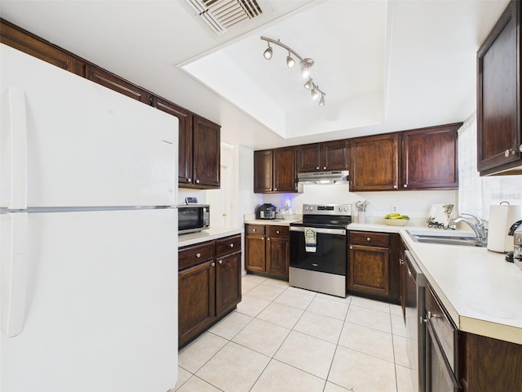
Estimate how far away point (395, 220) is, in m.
2.873
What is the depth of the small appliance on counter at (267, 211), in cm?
382.2
